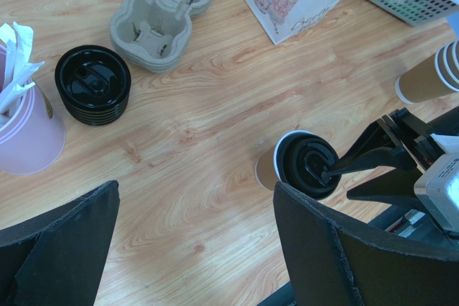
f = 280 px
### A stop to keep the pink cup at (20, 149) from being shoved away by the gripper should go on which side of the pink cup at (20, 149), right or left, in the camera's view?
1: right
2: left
2

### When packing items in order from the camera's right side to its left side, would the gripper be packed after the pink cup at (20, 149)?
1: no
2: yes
1

